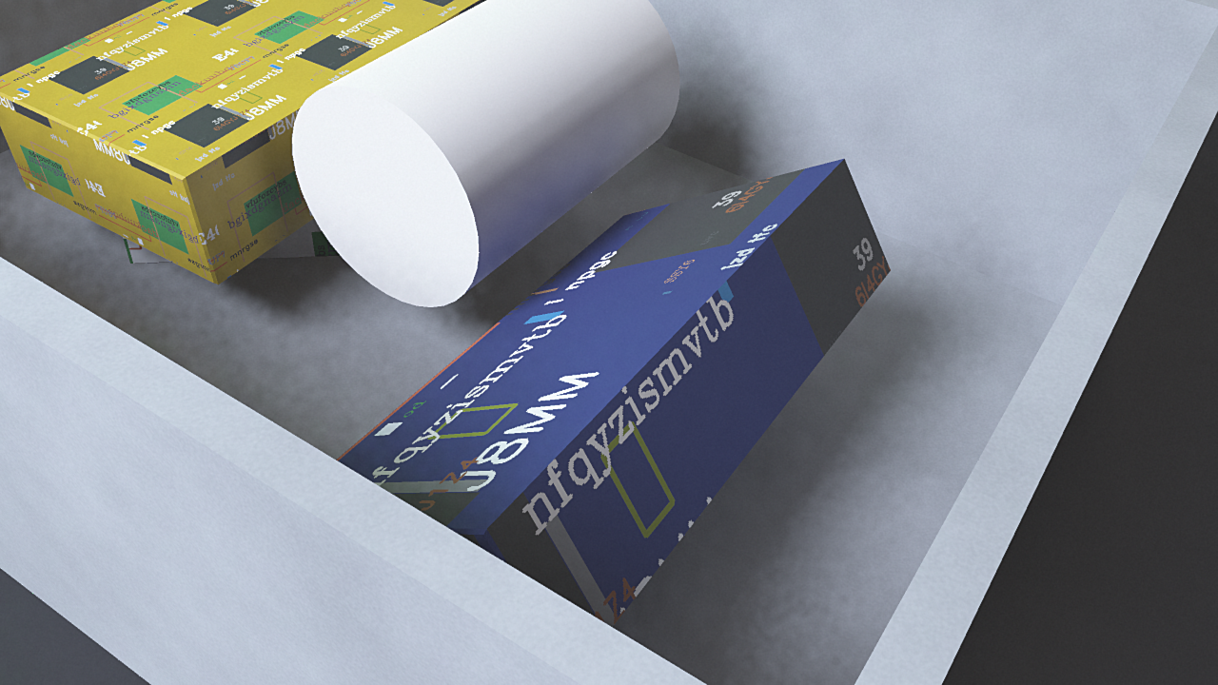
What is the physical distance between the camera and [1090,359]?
20.1 cm

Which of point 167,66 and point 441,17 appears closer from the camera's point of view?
point 167,66

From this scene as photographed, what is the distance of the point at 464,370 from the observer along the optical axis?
0.992 ft

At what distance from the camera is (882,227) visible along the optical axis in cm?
42.8

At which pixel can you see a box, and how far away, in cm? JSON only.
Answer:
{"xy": [633, 382], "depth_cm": 24.1}

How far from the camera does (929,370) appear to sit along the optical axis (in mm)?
371

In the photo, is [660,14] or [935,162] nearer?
[935,162]

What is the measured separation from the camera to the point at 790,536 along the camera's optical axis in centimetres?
31.5

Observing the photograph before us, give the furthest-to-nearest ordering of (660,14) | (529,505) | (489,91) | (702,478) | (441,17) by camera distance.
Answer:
(660,14) > (441,17) > (489,91) > (702,478) > (529,505)

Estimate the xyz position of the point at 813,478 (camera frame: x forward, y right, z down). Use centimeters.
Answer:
(33.2, 6.2, 4.1)

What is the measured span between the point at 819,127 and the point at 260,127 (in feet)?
0.676

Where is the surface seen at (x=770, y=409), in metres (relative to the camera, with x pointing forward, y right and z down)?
(0.276, 0.041, 0.017)

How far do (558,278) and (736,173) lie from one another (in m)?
0.139

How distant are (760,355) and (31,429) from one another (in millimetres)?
163

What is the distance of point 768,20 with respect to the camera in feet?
1.333

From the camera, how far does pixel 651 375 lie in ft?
0.805

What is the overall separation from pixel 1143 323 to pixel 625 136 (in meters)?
0.206

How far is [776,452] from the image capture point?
1.111ft
